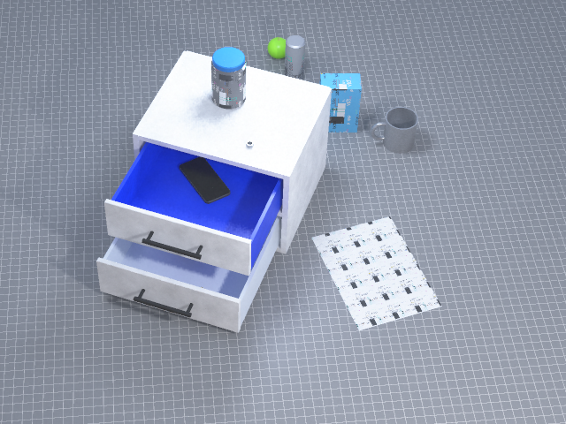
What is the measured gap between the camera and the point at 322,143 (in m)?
2.986

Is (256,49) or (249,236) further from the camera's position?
(256,49)

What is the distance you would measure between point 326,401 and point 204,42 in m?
1.230

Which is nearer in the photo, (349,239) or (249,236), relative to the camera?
(249,236)

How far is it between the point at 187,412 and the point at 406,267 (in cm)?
65.1

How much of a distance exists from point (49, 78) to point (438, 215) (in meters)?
1.130

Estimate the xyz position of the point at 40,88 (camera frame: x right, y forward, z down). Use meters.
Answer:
(-0.657, 3.279, -0.334)

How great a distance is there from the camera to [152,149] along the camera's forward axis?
2.861m

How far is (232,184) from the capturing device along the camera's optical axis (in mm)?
2865

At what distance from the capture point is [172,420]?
102.22 inches

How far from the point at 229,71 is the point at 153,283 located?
0.510 metres

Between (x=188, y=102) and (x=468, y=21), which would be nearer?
(x=188, y=102)

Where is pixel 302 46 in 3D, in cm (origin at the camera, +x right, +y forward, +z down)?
(5.3, 323.0, -44.2)

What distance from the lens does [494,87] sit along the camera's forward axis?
333.8cm

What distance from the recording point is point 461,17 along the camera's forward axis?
3.536 metres

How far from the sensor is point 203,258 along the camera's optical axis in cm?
269.2

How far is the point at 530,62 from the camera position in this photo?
341.2 centimetres
